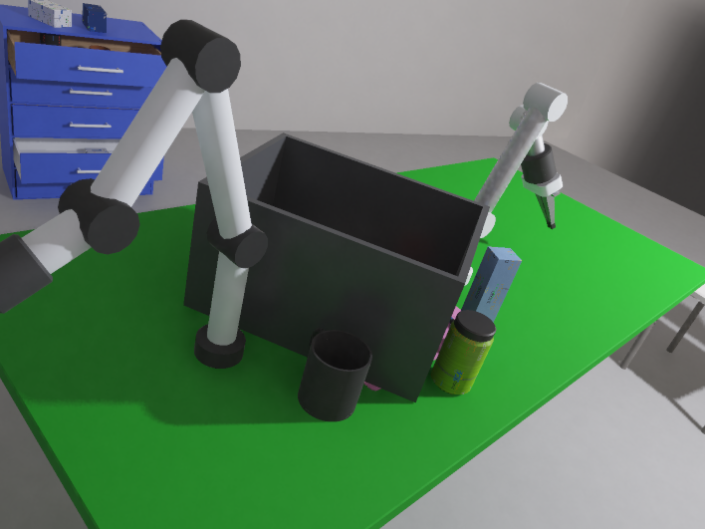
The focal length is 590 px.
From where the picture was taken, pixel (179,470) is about 0.695m away.
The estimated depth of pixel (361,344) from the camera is 0.838m.
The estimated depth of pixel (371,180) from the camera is 1.078m.
